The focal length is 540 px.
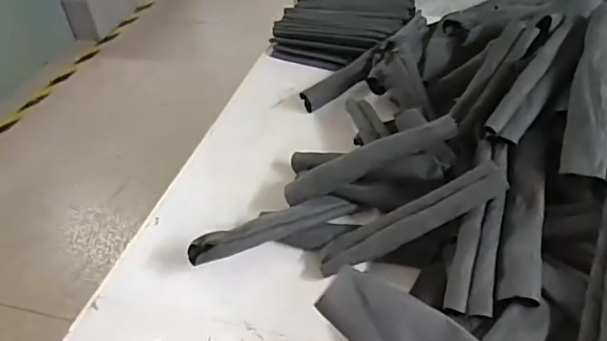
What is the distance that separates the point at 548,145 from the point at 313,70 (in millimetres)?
411

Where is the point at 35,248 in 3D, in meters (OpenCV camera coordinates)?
(-0.855, 0.249, 1.713)

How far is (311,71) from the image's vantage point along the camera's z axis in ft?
2.692

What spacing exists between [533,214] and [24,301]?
5.301 ft

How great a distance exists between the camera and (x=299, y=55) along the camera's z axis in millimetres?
849

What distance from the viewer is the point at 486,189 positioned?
47.9 cm

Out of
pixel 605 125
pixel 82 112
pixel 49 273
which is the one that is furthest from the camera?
pixel 82 112

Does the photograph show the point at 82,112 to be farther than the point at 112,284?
Yes

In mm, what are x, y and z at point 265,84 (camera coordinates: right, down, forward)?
(-55, -125, 782)

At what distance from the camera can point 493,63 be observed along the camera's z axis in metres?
0.557

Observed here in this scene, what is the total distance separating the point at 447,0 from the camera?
896mm

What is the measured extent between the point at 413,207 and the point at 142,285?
27.8 centimetres

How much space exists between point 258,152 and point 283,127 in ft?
0.192

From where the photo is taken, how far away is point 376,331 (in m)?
0.272

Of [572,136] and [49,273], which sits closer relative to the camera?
[572,136]

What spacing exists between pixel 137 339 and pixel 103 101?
2.104 metres

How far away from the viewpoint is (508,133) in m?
0.508

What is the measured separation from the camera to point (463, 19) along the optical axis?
76.8 centimetres

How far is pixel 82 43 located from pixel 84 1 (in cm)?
20.1

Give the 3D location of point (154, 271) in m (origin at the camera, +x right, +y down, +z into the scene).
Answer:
(-0.152, 0.103, 0.548)

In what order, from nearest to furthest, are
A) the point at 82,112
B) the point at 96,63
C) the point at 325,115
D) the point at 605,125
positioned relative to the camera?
1. the point at 605,125
2. the point at 325,115
3. the point at 82,112
4. the point at 96,63

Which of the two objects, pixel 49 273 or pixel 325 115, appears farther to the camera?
pixel 49 273

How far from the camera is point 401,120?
0.600 metres
